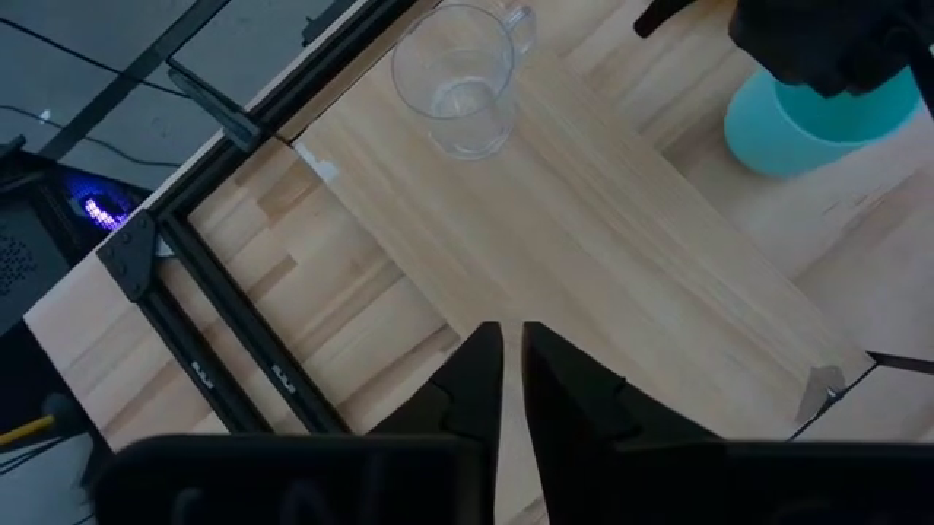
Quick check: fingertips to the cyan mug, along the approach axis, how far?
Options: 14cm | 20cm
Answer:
20cm
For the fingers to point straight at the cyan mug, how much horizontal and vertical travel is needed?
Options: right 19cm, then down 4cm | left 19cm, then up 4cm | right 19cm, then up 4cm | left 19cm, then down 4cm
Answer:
right 19cm, then up 4cm
